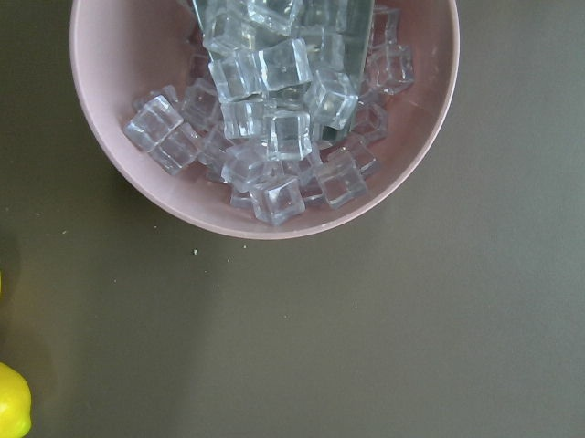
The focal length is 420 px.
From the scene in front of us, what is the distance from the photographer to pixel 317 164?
247 mm

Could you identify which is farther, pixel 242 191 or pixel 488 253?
pixel 488 253

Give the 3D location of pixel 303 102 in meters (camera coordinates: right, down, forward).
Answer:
(0.005, -0.063, 0.231)

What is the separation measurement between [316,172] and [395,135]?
5.9 centimetres

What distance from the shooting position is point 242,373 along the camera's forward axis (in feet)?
1.072

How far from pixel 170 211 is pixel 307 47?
0.372 ft

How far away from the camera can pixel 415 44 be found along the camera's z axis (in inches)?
9.98

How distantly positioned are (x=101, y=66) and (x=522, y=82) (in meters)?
0.288

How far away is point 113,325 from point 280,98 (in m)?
0.217

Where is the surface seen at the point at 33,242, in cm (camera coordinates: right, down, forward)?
(-19.6, 1.9, 31.7)

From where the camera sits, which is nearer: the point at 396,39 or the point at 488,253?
the point at 396,39

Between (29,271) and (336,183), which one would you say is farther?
(29,271)

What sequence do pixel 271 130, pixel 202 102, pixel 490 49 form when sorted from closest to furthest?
pixel 271 130 → pixel 202 102 → pixel 490 49

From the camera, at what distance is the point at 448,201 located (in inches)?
12.55

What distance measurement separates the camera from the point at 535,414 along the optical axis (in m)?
0.332

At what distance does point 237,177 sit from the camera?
244 millimetres

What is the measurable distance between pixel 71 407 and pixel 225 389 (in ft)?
0.394

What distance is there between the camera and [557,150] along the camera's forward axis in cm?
31.7

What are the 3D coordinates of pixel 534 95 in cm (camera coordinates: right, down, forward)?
(17.9, -9.1, 31.4)

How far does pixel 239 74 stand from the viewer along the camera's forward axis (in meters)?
0.227

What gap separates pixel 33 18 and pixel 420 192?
31.1 centimetres

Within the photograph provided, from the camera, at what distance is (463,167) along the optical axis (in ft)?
1.040

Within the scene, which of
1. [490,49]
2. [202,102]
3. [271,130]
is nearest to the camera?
[271,130]
